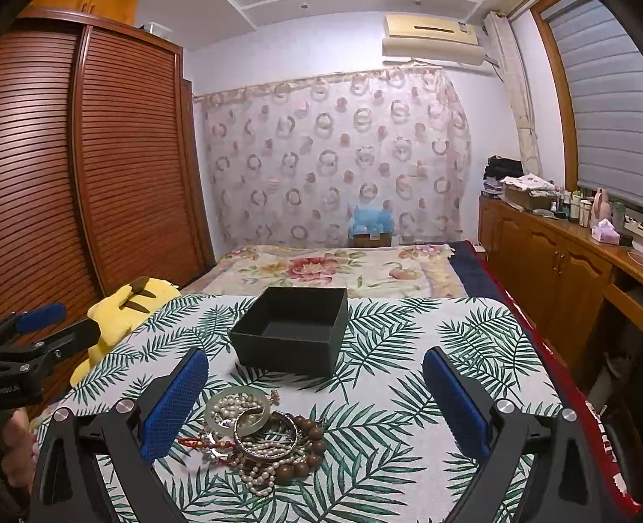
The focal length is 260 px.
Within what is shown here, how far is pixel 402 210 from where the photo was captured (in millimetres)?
2132

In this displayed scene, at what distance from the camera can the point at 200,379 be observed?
0.320ft

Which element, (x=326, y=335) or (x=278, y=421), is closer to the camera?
(x=278, y=421)

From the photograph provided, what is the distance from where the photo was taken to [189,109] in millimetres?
1883

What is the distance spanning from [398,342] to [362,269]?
968 mm

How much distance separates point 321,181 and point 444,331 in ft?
6.482

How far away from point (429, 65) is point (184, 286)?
96.49 inches

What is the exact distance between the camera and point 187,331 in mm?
411

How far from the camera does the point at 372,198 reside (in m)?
2.161

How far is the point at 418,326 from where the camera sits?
0.370m

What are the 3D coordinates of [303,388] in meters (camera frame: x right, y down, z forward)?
(-0.021, 0.147, 0.283)

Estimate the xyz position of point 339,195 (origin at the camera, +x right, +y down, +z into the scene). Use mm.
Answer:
(156, -559, 2183)

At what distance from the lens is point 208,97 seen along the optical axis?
197.4cm

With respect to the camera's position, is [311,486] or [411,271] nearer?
[311,486]

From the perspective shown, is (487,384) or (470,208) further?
(470,208)

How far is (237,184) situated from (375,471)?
7.845 ft

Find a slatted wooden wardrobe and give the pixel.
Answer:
[82,159]

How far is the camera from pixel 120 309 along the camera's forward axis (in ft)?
2.036
